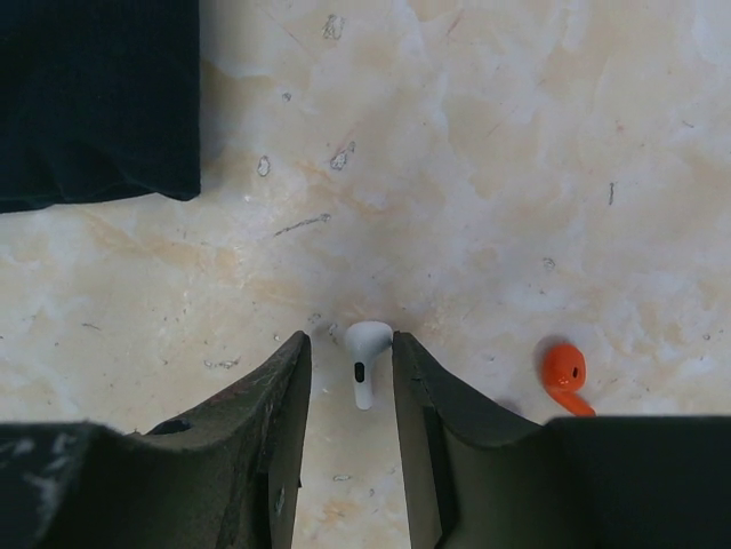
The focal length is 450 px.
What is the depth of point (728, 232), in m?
0.154
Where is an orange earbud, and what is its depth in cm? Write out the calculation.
Position in the image: (564, 365)
Opposite edges: (544, 386), (585, 378)
Span in the image = sqrt((585 - 544)^2 + (386 - 378)^2) = 42 px
Physical span: about 1.4 cm
Depth = focal length * physical span / span in the image = 450 * 1.4 / 42 = 15.0 cm
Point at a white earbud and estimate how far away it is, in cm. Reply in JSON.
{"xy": [369, 337], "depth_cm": 15.4}
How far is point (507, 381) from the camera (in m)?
0.162
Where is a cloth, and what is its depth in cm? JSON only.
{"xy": [99, 74], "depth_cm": 10.6}
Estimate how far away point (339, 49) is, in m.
0.136
